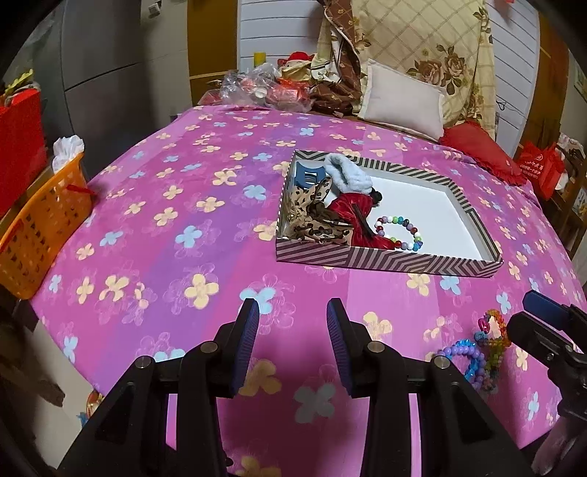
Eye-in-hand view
Give a pixel on the pink flowered bedspread, and its distance along the optical axis in centimetres. 164,205, 32.2 centimetres
is there a dark blue clip here Yes.
